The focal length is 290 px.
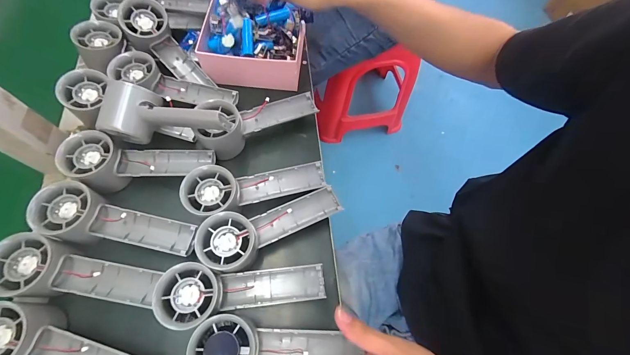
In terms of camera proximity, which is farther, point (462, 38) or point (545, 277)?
point (462, 38)

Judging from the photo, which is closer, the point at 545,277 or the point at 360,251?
the point at 545,277

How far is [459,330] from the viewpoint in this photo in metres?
0.371

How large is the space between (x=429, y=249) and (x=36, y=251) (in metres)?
0.464

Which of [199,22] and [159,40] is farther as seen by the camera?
[199,22]

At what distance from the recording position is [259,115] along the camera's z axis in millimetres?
388

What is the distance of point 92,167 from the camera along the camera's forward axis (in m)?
0.322

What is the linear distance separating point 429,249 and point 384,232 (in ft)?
0.324

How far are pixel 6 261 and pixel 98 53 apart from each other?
0.262 m

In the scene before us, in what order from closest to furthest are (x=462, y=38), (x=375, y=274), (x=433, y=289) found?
1. (x=462, y=38)
2. (x=433, y=289)
3. (x=375, y=274)

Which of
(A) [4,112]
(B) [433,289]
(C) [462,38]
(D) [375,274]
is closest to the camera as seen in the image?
(A) [4,112]

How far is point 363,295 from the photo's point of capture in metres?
0.447

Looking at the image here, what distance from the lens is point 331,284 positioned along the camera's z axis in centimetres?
33.4

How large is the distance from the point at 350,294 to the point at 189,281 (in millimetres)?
248

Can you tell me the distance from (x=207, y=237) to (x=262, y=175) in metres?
0.094

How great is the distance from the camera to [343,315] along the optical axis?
10.15 inches

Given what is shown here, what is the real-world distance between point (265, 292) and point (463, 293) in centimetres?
26.2

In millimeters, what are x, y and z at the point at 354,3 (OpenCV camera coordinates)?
(43, -191, 323)

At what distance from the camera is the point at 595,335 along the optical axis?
0.275 meters

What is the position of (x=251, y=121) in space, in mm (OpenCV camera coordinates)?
(-83, -73, 383)

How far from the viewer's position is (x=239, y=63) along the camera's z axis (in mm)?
395

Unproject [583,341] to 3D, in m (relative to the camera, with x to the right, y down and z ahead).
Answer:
(0.251, 0.153, 0.274)

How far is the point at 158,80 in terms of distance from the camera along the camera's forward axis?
0.389 meters
